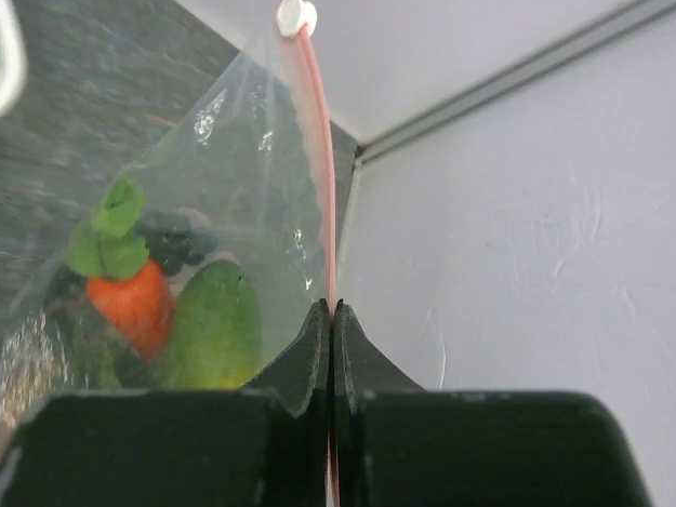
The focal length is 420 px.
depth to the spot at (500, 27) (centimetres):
50
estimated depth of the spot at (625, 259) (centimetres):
36
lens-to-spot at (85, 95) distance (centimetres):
42
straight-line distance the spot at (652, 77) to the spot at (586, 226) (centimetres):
17
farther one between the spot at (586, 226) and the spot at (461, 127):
spot at (461, 127)
